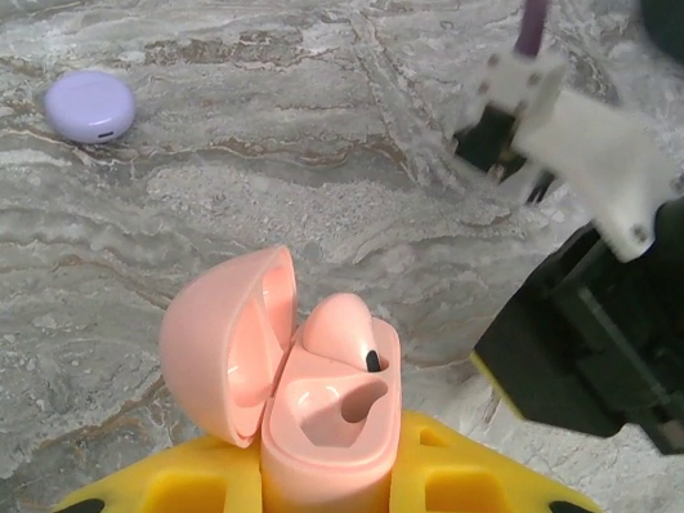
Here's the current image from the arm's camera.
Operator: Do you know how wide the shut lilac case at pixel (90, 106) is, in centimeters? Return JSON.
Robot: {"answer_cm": 4.9}
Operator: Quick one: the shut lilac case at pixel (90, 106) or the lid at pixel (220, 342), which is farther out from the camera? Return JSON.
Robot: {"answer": "shut lilac case"}
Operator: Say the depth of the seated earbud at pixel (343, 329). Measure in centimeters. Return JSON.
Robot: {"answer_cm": 8.8}
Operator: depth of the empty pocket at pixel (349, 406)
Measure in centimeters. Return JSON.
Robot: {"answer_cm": 8.2}
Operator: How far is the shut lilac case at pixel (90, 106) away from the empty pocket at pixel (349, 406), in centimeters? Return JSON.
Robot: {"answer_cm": 26.8}
